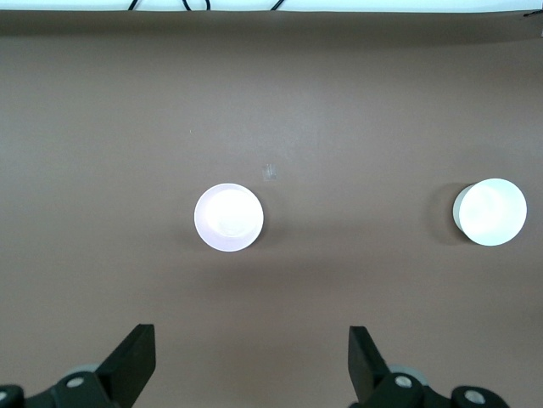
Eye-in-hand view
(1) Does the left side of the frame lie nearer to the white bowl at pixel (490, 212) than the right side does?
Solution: no
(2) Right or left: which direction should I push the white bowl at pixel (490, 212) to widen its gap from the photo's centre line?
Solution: right
